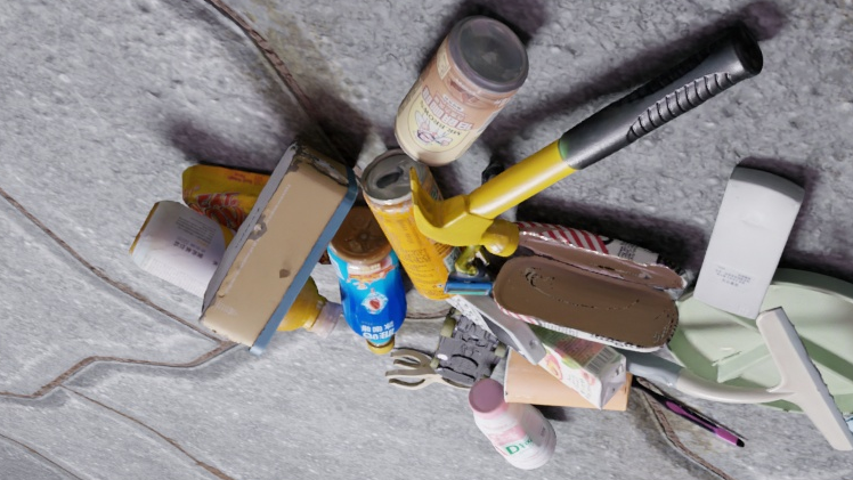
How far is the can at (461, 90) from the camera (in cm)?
72.9
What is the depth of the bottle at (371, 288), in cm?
101.8
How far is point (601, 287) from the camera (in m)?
0.846
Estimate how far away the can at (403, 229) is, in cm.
89.7
